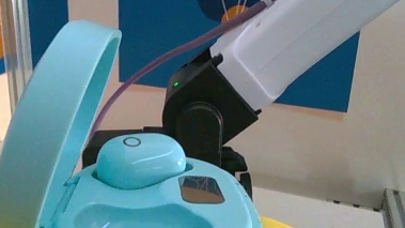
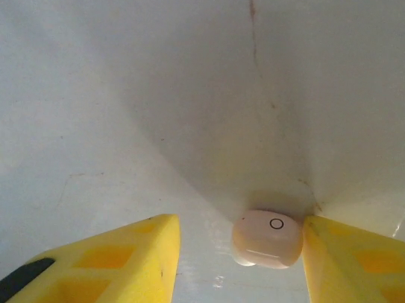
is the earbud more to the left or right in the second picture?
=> Right.
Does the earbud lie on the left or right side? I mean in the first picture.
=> Left.
